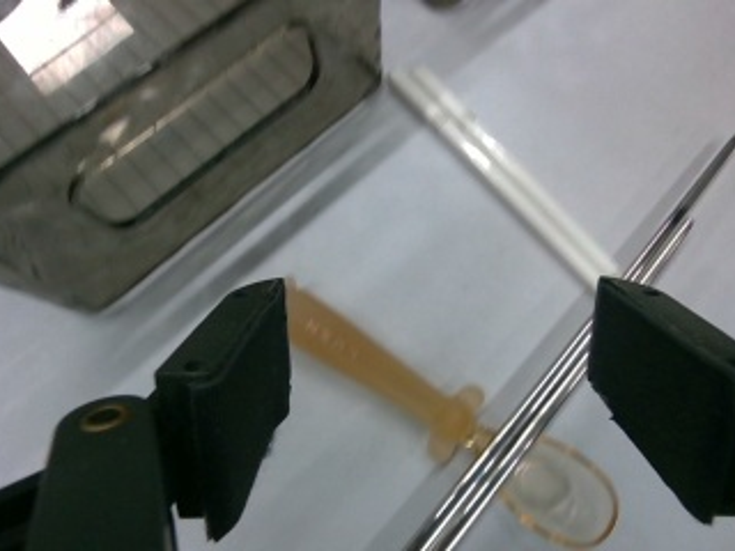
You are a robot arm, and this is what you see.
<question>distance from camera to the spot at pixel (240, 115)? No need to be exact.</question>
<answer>roughly 16cm</answer>
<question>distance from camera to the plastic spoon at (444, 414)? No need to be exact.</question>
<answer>roughly 16cm</answer>
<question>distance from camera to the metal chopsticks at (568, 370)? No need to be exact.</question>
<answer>roughly 17cm</answer>
